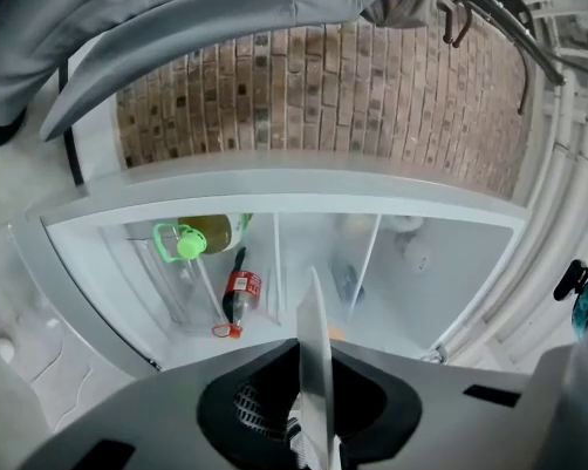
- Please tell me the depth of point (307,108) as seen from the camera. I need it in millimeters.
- Roughly 566 mm from the viewpoint.
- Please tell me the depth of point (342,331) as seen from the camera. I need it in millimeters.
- Roughly 460 mm from the viewpoint.
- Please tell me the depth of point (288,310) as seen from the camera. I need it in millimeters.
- Roughly 530 mm from the viewpoint.
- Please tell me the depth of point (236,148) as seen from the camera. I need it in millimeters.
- Roughly 612 mm from the viewpoint.
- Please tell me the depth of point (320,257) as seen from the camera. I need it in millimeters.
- Roughly 709 mm from the viewpoint.
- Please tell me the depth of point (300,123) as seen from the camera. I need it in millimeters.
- Roughly 591 mm from the viewpoint.
